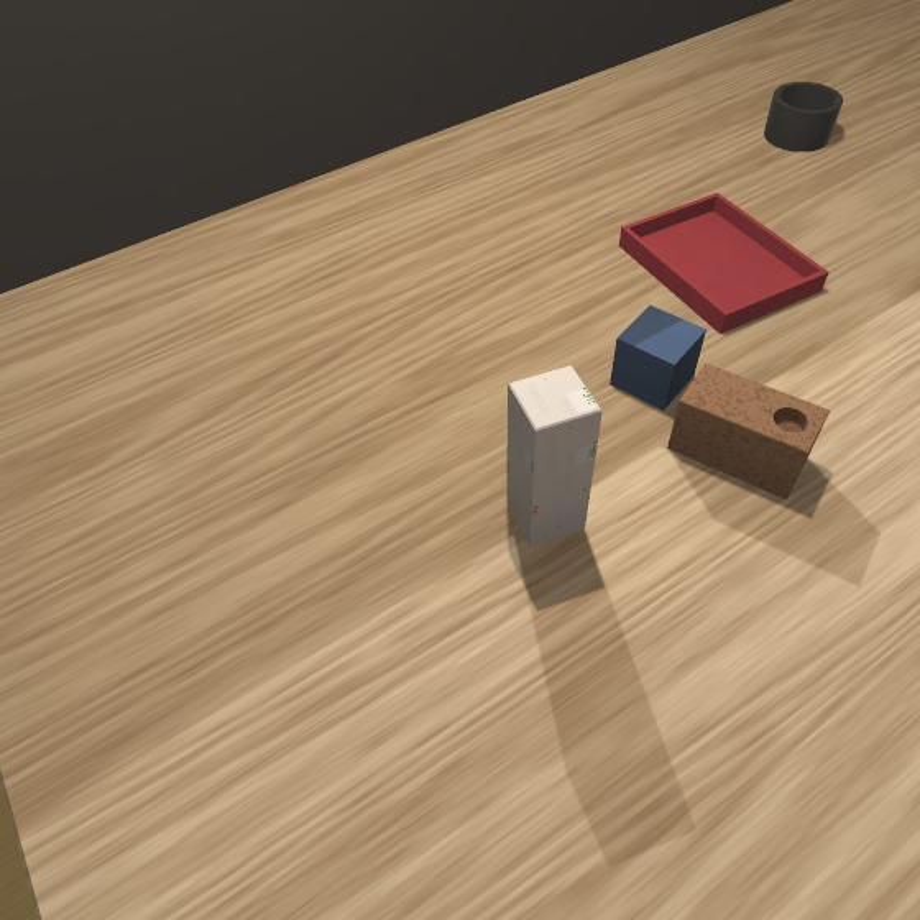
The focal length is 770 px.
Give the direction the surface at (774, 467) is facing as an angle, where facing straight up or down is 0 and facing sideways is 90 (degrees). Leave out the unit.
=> 90
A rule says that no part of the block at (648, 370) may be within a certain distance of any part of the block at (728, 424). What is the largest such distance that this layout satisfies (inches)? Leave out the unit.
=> 0.5
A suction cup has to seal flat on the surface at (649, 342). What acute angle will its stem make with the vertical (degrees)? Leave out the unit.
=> 1
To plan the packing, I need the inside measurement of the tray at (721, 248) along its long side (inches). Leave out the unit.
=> 4.1
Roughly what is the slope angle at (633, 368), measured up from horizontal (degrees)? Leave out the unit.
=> 90
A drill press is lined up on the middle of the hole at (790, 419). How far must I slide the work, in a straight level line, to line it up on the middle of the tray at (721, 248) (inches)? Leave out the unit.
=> 7.0
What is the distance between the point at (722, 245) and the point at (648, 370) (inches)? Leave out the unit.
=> 6.5
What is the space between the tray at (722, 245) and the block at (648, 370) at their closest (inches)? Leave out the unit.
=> 1.7
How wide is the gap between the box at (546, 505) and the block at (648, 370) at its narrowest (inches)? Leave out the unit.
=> 3.2
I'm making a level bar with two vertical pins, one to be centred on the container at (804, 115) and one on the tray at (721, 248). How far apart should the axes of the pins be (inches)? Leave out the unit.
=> 8.0
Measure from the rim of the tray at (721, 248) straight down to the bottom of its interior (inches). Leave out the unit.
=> 0.5
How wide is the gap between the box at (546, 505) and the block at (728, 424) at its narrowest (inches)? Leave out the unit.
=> 2.6
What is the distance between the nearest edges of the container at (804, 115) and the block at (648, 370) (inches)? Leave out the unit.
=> 11.0
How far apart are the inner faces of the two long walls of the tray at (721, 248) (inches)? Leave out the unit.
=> 3.1
